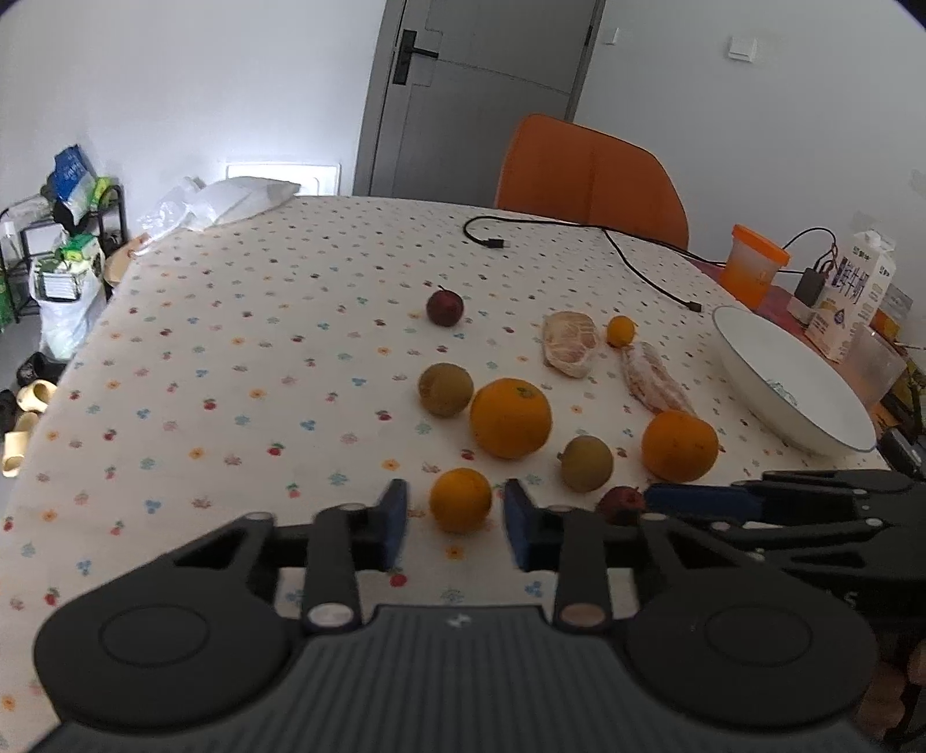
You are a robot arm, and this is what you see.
Q1. If the robot kept only the right half of the image, would the part of the white plate at <786, 383> still be visible?
1. yes
2. no
A1. 1. yes

Q2. With x increasing to the right across the image, is the x-coordinate of the orange-lidded cup at <753, 262> greater than that of the red fruit at <445, 307>?
1. no
2. yes
A2. 2. yes

Q3. In a horizontally flipped copy of this photo, is the orange-lidded cup at <753, 262> to the right or left of the red fruit at <445, 307>?
1. right
2. left
A3. 2. left

Q4. Would the part of the white plate at <786, 383> be in the half of this photo touching the neighbouring image if the neighbour went on the right?
1. no
2. yes
A4. 2. yes

